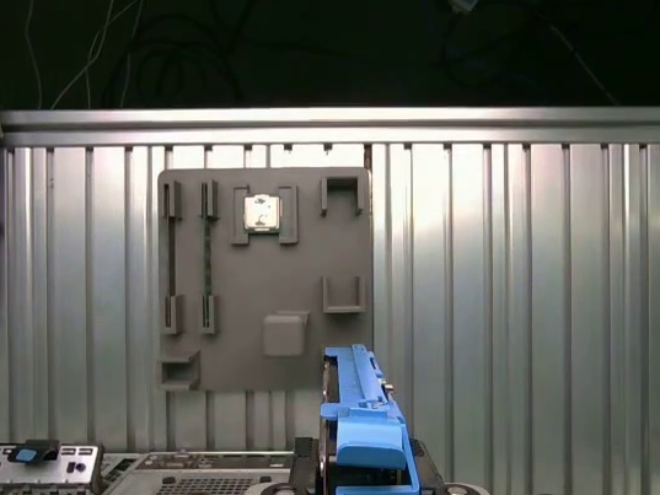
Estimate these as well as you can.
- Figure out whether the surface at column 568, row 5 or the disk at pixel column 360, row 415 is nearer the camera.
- The disk at pixel column 360, row 415
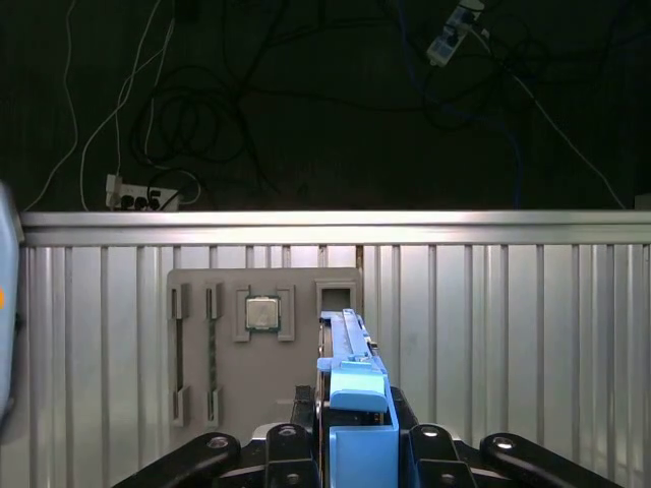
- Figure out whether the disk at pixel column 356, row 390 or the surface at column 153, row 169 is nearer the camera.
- The disk at pixel column 356, row 390
